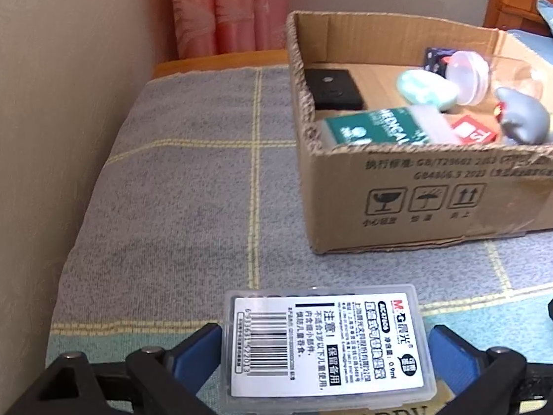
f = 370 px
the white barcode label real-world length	74 millimeters.
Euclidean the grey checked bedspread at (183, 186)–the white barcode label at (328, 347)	169 millimeters.
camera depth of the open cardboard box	197 millimeters.
